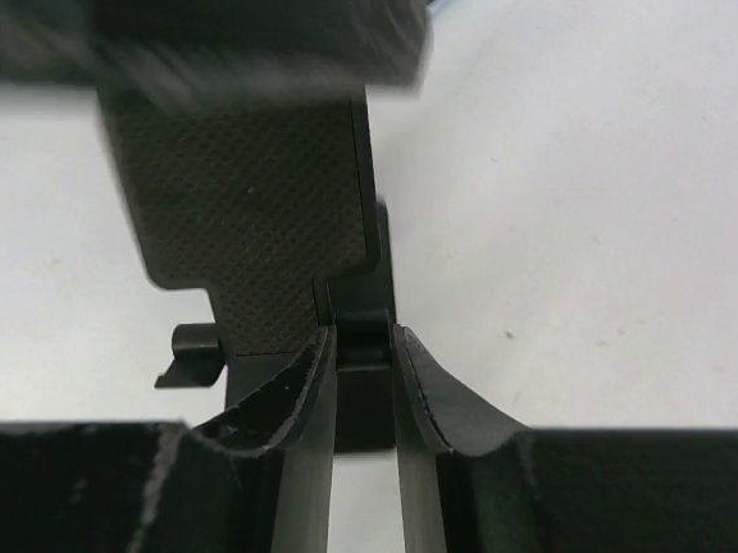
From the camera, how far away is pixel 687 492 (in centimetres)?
3.1

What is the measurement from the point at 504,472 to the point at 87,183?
325 mm

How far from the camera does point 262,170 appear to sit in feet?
0.47

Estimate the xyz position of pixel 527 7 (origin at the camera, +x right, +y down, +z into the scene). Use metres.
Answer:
(0.115, -0.195, 0.362)

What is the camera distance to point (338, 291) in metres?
0.17

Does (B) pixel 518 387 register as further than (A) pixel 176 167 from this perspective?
Yes

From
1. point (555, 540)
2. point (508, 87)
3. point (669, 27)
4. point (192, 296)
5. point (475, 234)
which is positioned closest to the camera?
point (555, 540)

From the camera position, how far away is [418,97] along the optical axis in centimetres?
33.4

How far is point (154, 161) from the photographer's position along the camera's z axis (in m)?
0.14

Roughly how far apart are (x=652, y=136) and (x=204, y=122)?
12.75 inches

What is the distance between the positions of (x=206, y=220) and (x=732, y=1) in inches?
17.53

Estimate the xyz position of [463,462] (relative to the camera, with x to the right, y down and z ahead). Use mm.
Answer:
(8, 16, 43)

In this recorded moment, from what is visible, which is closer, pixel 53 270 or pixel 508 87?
pixel 53 270

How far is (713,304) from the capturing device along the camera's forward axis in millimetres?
319

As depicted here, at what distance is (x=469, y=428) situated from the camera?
0.250 ft

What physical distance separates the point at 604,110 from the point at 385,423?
0.29m

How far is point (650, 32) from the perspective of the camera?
1.206ft

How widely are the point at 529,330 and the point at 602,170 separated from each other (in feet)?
0.41

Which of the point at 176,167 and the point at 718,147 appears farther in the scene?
the point at 718,147

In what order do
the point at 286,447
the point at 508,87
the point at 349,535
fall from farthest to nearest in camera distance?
the point at 508,87, the point at 349,535, the point at 286,447

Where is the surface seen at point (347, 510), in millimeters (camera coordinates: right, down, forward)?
(-11, 126, 267)

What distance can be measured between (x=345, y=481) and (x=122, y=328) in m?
0.15

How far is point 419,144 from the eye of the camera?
326mm
